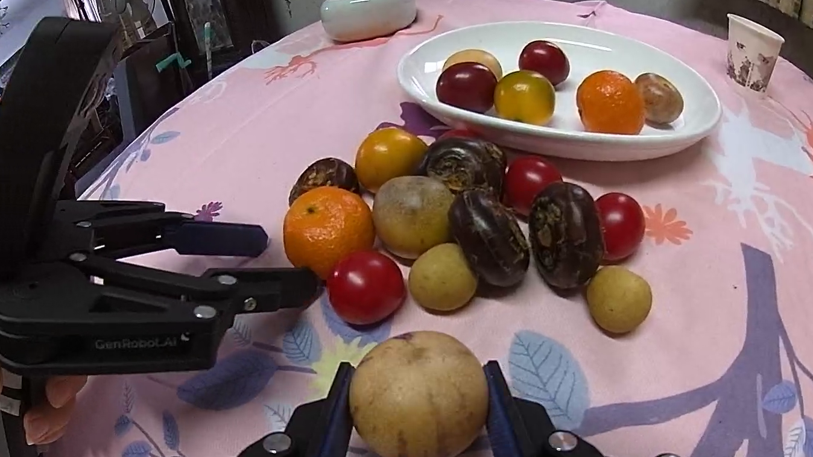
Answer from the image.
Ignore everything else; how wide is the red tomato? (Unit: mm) approximately 32 mm
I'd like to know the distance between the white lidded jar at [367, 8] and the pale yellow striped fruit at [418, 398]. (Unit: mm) approximately 497 mm
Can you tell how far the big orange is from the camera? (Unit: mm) approximately 159 mm
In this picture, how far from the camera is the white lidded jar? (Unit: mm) approximately 393 mm
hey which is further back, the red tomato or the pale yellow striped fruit the red tomato
